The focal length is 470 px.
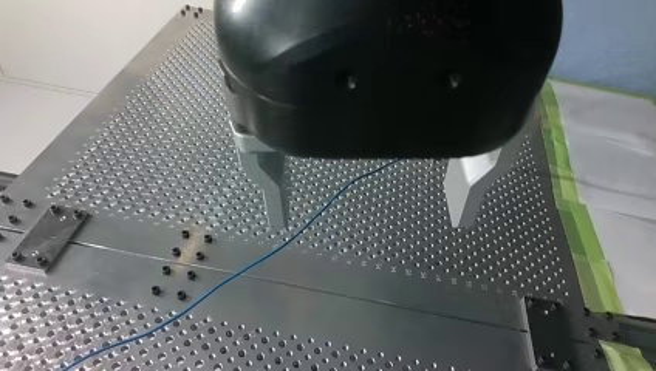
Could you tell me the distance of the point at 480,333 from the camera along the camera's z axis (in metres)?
0.57

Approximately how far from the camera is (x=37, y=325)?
1.646 feet

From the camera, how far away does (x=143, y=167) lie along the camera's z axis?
0.70 metres

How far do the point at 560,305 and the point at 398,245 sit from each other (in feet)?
0.72

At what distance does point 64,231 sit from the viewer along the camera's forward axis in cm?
59.1

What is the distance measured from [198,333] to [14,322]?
193 millimetres

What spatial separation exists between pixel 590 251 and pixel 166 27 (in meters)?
0.92

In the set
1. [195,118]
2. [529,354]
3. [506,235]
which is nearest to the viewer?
[529,354]

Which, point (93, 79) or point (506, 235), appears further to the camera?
point (93, 79)

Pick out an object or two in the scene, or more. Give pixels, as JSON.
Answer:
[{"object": "blue cable", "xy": [256, 262]}]

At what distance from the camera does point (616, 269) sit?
0.67 metres

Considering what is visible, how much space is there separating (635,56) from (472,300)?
3.156 feet

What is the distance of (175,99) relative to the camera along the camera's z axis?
82.9 centimetres

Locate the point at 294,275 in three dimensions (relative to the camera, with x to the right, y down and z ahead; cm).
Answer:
(-4.9, 9.5, 59.1)

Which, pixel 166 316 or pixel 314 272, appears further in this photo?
pixel 314 272

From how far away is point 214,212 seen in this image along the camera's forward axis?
2.132 ft

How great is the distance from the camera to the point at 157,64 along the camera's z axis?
90.5 centimetres

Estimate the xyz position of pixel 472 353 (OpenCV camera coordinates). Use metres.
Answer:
(0.161, 0.177, 0.545)
